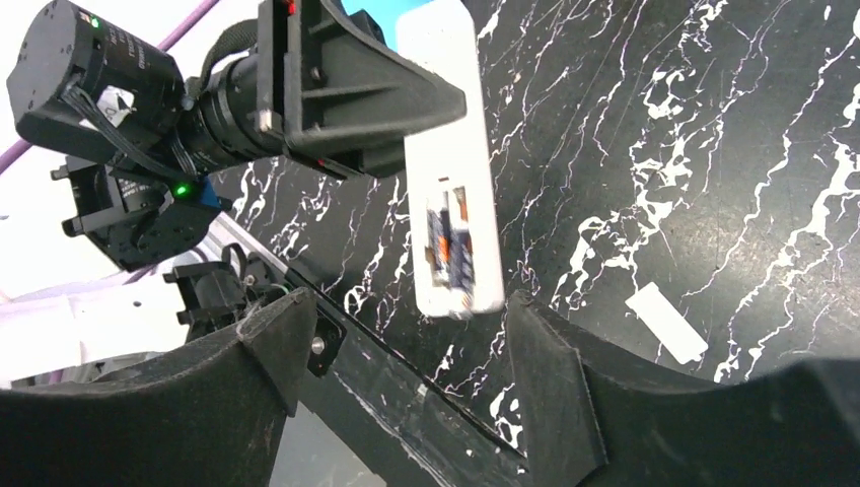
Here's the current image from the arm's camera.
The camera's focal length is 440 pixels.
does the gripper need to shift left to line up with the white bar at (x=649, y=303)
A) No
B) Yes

A)

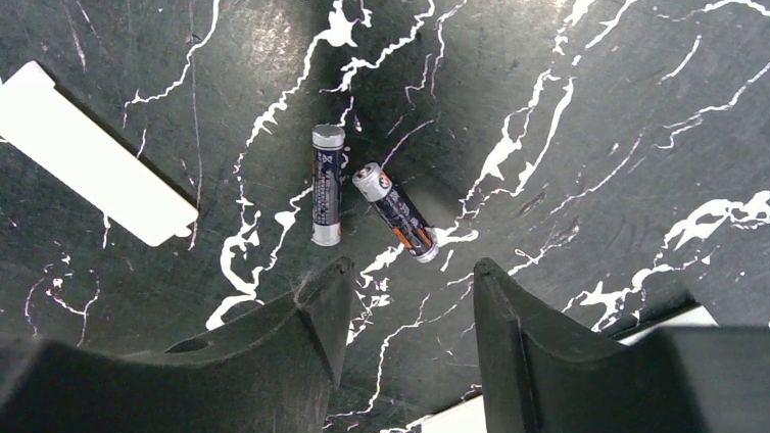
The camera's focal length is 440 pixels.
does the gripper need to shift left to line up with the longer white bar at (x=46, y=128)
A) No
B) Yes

B)

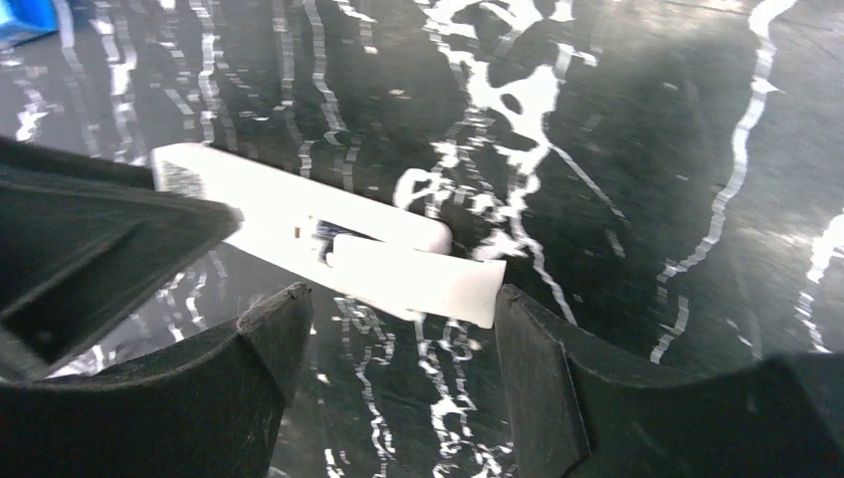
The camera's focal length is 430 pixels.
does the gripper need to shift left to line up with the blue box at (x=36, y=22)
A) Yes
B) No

A)

